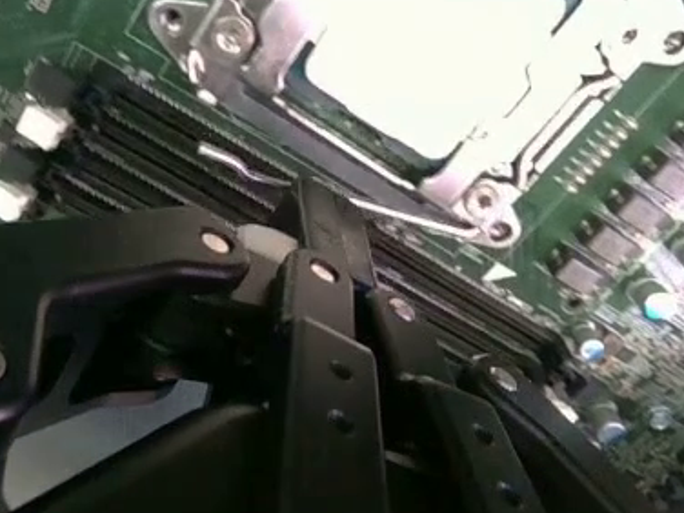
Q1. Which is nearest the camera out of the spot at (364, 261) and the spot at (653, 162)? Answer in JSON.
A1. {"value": "spot at (364, 261)"}

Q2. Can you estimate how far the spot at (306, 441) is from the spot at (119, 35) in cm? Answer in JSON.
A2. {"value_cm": 11.3}

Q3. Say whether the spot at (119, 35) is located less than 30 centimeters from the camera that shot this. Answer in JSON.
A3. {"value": true}

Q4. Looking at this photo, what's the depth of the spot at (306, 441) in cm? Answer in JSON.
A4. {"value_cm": 7.7}

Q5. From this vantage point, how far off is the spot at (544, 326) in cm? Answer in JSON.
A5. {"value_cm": 20.5}

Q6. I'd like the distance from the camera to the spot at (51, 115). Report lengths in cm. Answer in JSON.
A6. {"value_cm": 14.5}

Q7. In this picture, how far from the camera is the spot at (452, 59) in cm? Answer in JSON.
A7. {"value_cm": 15.7}

